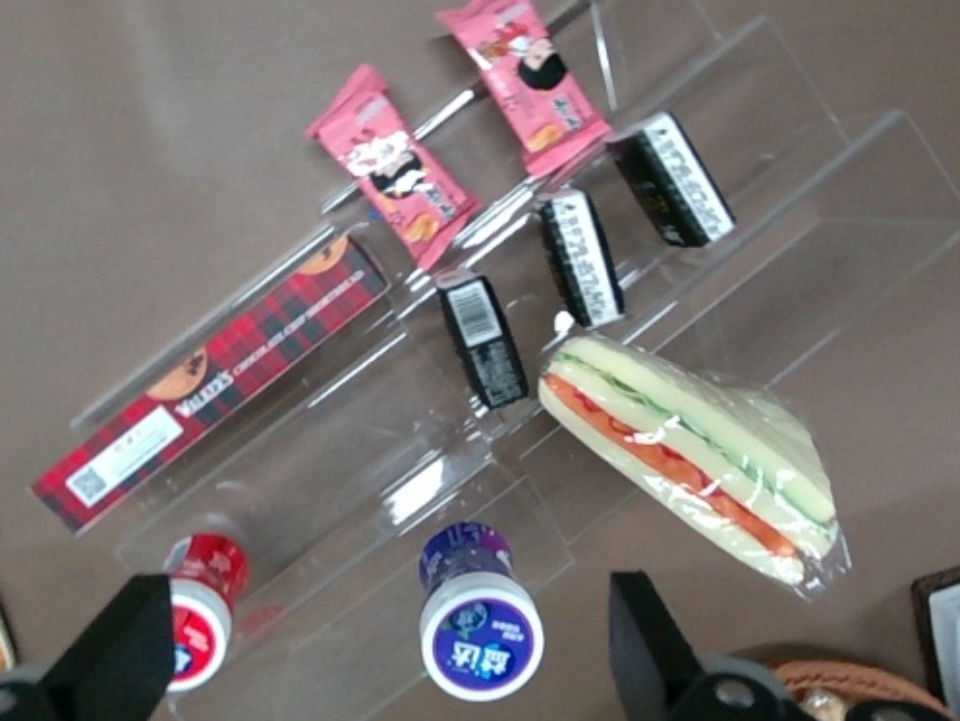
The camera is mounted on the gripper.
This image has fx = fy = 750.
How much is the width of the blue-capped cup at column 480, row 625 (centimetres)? 5.1cm.
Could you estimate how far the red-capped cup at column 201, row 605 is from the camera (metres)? 0.384m.
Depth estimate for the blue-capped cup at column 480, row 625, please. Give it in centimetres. 32.8cm.
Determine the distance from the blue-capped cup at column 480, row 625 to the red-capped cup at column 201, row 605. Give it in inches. 6.0in.
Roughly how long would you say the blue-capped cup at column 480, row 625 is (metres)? 0.092m.
